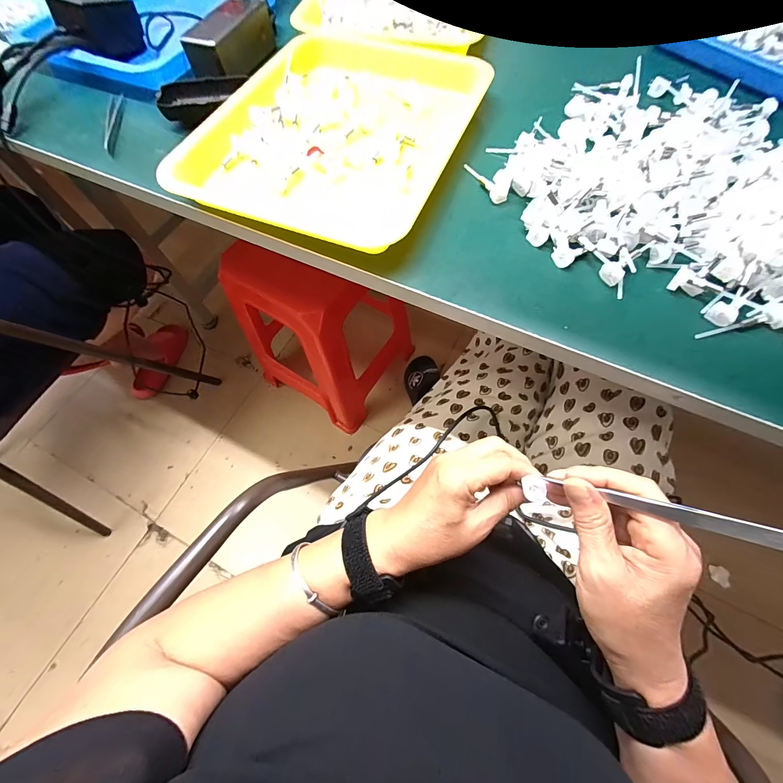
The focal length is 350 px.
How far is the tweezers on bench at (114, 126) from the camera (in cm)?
42.5
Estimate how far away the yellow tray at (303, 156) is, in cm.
38.2
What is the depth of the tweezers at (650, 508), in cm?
20.8
